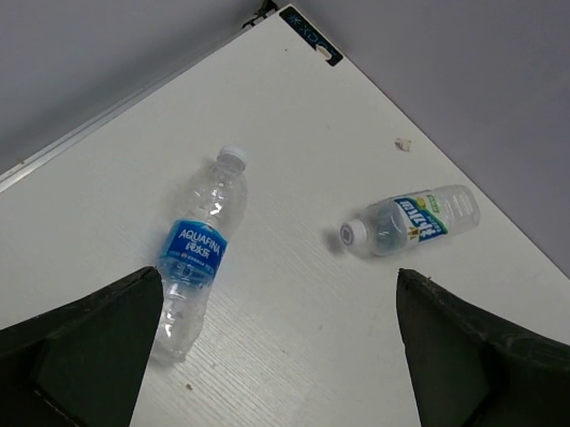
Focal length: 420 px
The surface at [378, 16] sits 0.581 metres from the camera.
From where the picture was taken, the surface at [171, 102] is about 0.501 metres away.
The distance of the surface at [171, 102] from the surface at [477, 311] is about 0.466 metres.
The 3D distance between the surface at [317, 381] and the surface at [40, 262] comes to 0.295 metres.
